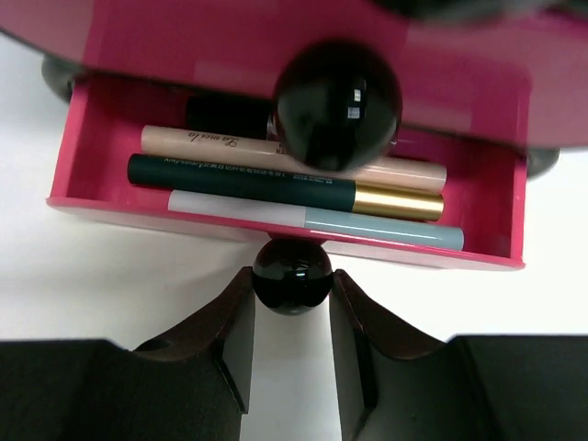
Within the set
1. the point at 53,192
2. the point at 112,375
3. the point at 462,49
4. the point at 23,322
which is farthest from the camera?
the point at 23,322

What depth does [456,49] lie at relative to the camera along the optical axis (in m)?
0.07

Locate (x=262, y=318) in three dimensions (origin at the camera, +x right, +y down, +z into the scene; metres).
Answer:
(-0.017, 0.042, 0.163)

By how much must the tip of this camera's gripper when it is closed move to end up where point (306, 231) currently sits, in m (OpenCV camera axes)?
(0.005, -0.019, -0.021)

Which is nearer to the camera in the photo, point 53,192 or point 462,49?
point 462,49

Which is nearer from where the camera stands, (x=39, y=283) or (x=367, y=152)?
(x=367, y=152)

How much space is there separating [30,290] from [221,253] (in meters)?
0.08

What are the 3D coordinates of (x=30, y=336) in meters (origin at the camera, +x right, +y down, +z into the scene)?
(-0.117, 0.048, 0.155)

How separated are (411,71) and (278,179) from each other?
0.07 meters

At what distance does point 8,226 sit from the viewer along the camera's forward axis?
0.524 ft

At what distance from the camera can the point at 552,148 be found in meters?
0.12

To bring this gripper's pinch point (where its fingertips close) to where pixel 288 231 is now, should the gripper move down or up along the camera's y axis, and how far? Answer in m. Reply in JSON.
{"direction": "up", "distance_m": 0.019}

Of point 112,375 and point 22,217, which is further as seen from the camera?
point 22,217

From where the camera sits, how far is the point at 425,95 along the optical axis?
0.309ft

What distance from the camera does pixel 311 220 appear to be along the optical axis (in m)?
0.14

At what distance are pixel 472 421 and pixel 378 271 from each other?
140 mm

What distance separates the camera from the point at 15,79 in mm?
169

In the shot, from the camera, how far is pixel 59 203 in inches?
4.84

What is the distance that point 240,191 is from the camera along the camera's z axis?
0.465 feet

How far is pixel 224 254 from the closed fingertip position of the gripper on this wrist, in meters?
0.04

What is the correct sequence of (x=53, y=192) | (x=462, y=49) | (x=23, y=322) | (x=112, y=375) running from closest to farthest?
1. (x=112, y=375)
2. (x=462, y=49)
3. (x=53, y=192)
4. (x=23, y=322)

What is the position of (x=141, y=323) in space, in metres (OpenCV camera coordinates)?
(-0.071, 0.044, 0.160)

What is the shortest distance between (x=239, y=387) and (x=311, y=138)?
0.07m

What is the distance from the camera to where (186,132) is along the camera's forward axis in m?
0.14

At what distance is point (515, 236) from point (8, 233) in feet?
0.69

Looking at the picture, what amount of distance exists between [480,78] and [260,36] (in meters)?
0.05

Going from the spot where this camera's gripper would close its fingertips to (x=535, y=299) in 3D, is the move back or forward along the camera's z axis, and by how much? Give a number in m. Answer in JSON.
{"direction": "forward", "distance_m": 0.035}
